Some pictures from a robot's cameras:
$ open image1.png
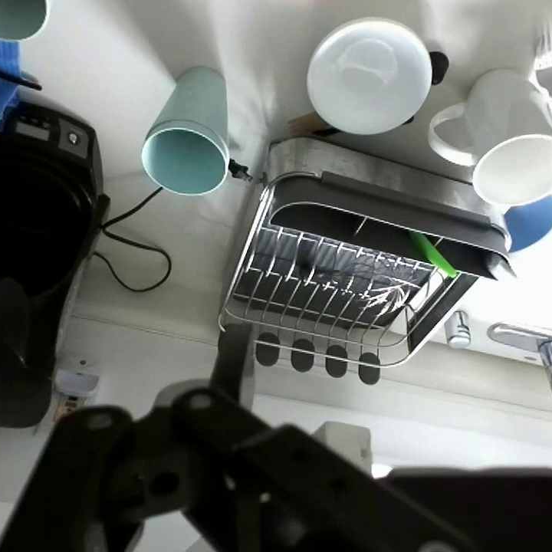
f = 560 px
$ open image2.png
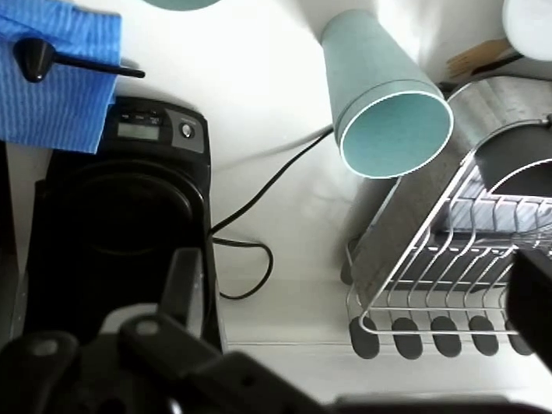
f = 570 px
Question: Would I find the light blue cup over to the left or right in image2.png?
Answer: right

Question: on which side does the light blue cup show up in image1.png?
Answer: left

